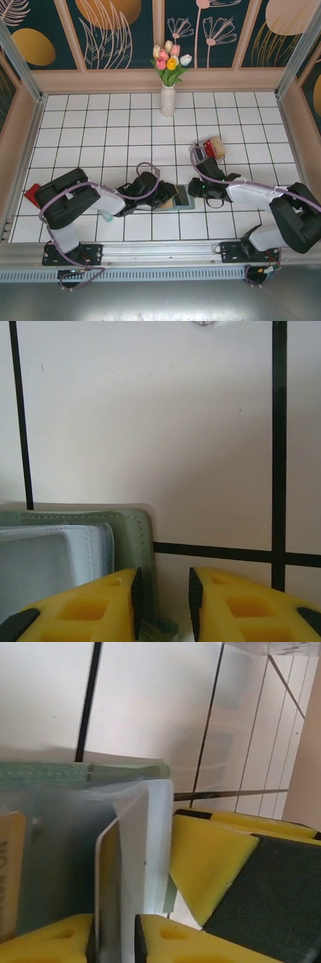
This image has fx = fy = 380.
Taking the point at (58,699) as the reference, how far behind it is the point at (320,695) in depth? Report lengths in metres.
0.488 metres
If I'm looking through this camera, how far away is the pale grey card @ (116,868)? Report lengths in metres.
0.100 metres
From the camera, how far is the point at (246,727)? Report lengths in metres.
0.263 metres
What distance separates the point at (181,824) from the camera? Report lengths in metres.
0.144 metres
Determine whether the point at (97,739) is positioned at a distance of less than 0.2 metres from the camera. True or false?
true
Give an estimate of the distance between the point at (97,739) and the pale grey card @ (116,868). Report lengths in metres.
0.037 metres
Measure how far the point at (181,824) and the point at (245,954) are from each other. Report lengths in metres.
0.075 metres
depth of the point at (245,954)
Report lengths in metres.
0.073 metres
